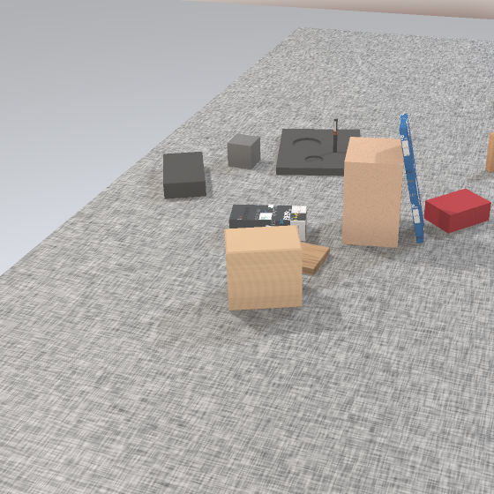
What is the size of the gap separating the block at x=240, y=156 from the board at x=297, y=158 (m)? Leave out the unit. 0.025
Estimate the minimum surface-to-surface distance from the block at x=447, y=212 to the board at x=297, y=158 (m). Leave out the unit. 0.137
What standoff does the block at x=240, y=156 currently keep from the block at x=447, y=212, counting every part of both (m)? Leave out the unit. 0.258
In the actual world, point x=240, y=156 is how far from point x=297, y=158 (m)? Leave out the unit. 0.079
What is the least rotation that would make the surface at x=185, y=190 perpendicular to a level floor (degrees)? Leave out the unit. 0
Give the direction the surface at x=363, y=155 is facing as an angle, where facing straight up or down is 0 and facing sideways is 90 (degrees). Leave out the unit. 0
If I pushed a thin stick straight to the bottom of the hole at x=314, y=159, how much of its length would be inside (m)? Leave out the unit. 0.003
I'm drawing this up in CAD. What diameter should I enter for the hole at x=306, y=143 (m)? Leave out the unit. 0.041
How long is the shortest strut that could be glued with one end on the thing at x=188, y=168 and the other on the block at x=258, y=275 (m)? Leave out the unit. 0.216
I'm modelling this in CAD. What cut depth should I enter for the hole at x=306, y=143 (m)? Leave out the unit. 0.004
